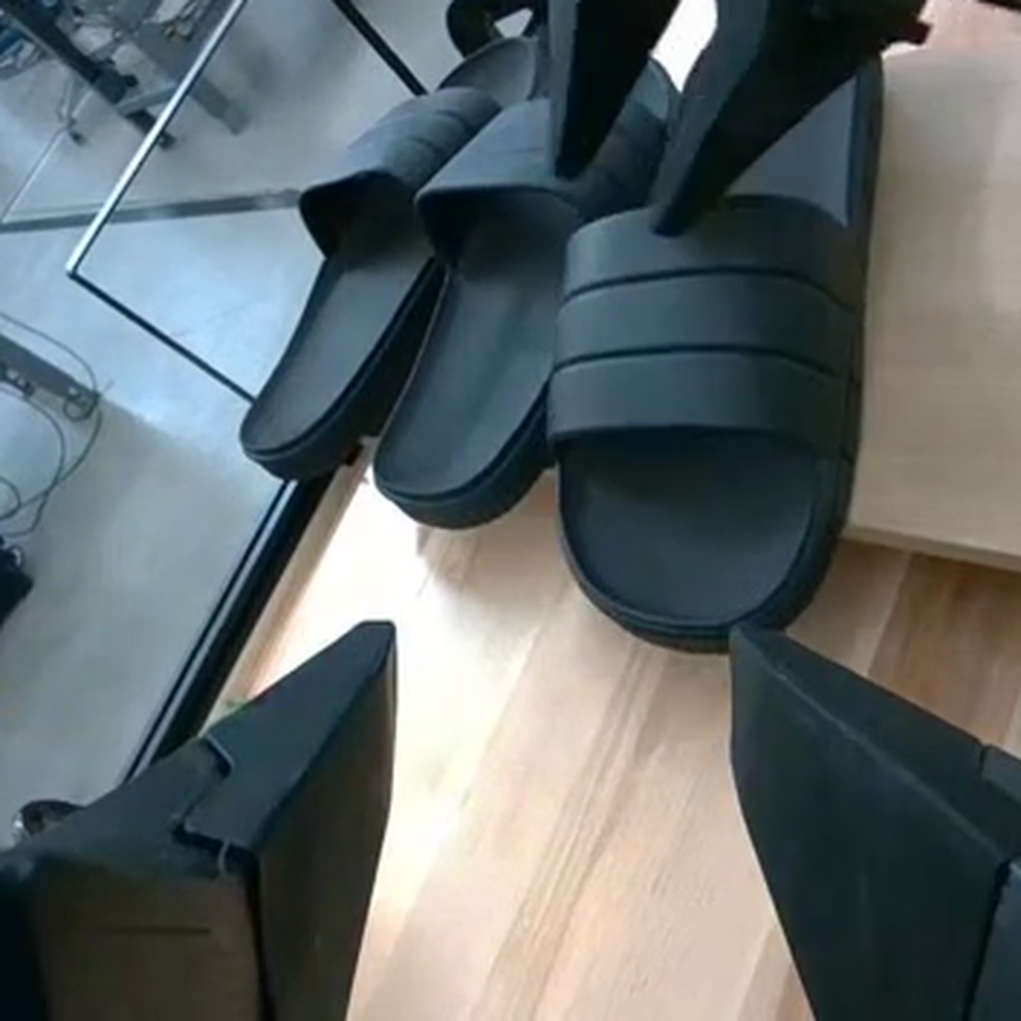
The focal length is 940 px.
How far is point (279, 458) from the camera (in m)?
0.452
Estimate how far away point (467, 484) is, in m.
0.364
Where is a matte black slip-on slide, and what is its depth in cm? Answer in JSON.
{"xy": [712, 313], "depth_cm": 28.8}
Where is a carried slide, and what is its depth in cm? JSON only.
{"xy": [464, 452], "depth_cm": 37.6}
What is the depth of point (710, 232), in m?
0.293
